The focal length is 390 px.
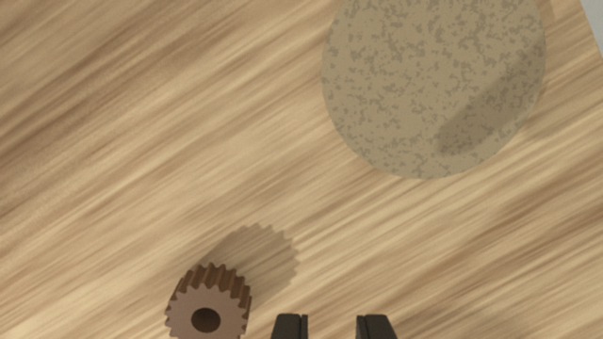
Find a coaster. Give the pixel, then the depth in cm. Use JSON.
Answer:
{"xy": [431, 80], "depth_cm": 16.5}

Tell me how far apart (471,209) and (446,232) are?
1.6 cm

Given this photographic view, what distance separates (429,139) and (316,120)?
0.168 feet

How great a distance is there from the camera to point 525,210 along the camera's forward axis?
0.613 ft

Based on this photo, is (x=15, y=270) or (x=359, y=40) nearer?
(x=359, y=40)

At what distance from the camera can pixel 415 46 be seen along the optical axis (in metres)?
0.162

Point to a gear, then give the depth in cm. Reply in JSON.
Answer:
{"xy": [214, 295], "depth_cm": 17.4}

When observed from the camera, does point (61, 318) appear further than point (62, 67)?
Yes

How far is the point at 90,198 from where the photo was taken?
181 mm

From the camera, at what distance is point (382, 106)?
168 millimetres

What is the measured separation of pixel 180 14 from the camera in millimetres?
160

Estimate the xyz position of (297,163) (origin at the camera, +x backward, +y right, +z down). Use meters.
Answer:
(-0.178, -0.002, -0.003)

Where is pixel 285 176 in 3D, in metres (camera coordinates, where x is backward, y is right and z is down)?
(-0.180, -0.007, 0.003)

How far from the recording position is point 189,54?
16.4 centimetres

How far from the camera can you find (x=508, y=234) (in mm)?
190

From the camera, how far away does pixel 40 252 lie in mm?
188

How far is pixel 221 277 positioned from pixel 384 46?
4.98 inches

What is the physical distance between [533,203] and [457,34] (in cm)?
9.0
